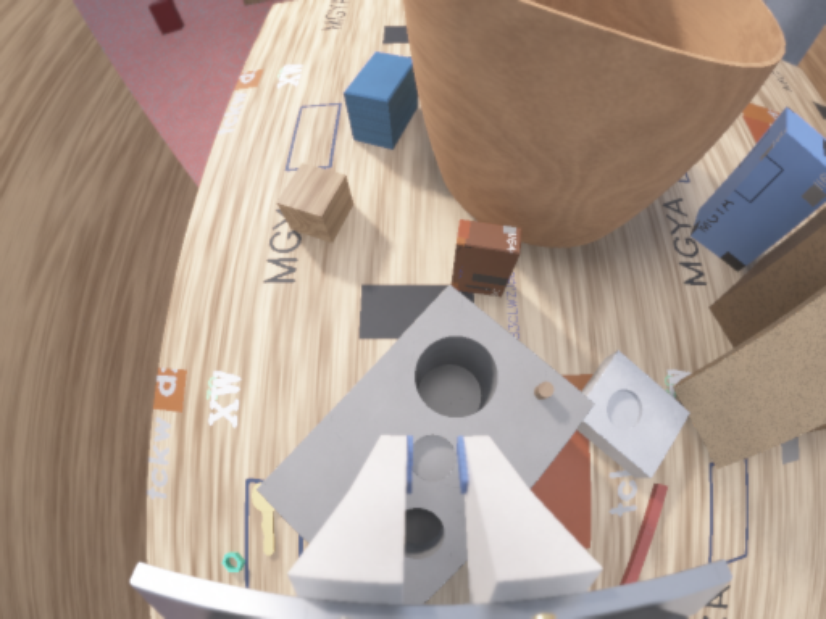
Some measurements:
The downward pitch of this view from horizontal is 70 degrees.
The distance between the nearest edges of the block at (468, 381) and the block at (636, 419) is 0.7 centimetres.
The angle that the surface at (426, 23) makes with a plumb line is 2 degrees.
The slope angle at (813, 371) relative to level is 65 degrees.
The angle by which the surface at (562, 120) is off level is 87 degrees.
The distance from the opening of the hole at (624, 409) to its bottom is 0.5 centimetres.
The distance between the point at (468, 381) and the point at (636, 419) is 11.1 centimetres.
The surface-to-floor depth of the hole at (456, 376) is 6.2 centimetres.
